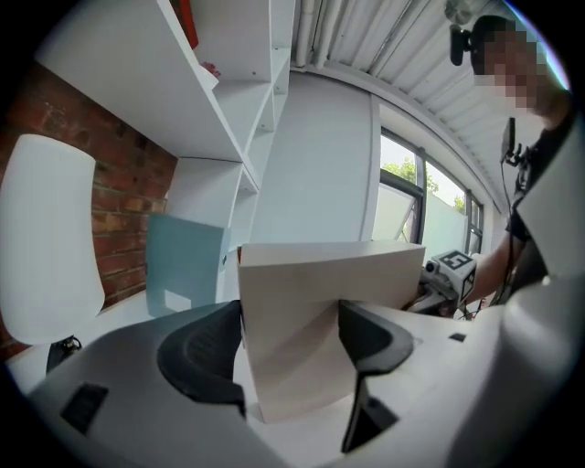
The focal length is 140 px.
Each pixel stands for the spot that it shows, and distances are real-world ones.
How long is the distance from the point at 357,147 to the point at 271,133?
80.5cm

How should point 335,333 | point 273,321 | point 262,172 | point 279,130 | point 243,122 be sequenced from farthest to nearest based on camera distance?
point 279,130 → point 262,172 → point 243,122 → point 335,333 → point 273,321

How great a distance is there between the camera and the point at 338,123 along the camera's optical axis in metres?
0.99

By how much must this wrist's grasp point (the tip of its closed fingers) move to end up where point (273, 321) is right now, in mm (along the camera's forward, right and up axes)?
(-27, -20, -5)

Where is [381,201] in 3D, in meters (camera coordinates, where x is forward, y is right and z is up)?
(1.483, 1.097, 0.391)

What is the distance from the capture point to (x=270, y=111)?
0.48 metres

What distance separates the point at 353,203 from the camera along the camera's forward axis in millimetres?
1009

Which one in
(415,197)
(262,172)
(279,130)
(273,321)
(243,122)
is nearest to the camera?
(273,321)

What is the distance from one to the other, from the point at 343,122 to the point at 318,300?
1444 millimetres

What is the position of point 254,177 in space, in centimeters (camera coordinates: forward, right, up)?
(50.9, -14.3, 21.9)

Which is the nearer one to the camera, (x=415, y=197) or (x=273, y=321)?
(x=273, y=321)

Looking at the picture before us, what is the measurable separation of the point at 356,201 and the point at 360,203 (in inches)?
1.40

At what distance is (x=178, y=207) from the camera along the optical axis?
34.2 cm

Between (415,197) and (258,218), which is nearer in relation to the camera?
(258,218)

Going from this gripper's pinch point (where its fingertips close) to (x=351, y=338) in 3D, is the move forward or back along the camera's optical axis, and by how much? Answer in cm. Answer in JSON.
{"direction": "back", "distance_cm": 4.4}

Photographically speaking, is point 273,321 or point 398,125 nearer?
point 273,321

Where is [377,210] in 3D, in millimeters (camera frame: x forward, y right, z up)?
(1487, 1038, 276)

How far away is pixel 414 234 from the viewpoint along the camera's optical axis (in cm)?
157.0

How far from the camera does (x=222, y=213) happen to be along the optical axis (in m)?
0.35

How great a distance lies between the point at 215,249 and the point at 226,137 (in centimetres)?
24.7

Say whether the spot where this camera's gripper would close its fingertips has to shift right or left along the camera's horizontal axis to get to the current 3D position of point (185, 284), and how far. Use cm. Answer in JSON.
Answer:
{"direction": "left", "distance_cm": 27.7}

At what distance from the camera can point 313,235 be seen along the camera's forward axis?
3.238 ft

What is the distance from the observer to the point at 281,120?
37.20 inches

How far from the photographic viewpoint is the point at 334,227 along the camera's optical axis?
1.00 metres

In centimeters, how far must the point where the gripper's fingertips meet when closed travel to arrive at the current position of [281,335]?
3.4

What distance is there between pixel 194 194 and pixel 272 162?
0.75m
